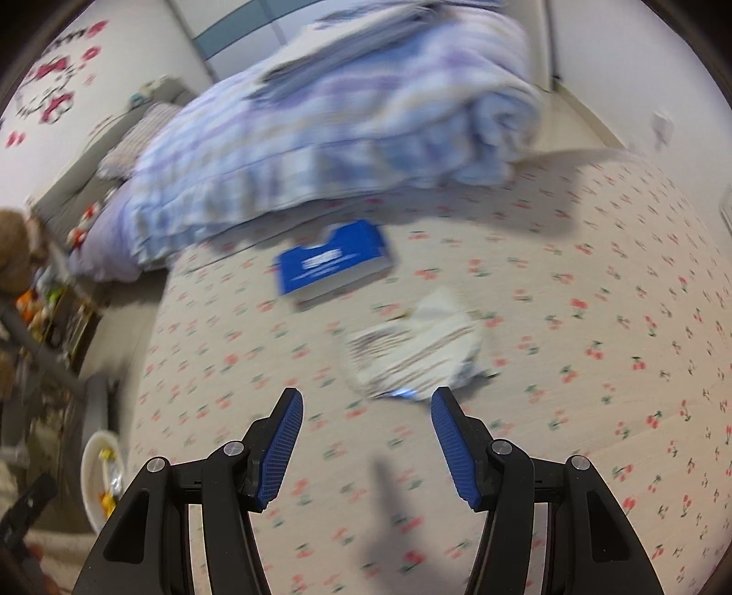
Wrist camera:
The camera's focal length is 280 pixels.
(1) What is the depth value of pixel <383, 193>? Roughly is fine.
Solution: 27 cm
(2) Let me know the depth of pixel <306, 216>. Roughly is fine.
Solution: 29 cm
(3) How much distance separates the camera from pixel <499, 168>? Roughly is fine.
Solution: 20 cm
